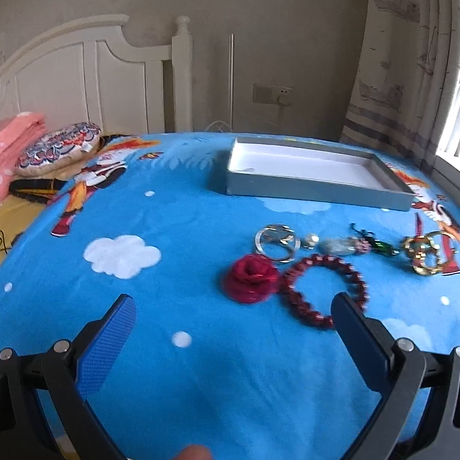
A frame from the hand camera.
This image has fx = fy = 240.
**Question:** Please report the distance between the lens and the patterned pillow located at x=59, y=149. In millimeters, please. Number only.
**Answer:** 583

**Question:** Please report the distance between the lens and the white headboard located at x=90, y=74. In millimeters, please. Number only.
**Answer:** 755

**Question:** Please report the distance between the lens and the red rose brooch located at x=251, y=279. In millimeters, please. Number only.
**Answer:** 180

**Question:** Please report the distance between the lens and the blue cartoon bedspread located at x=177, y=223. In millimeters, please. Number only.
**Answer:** 261

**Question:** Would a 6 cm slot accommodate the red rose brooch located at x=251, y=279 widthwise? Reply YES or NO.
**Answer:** YES

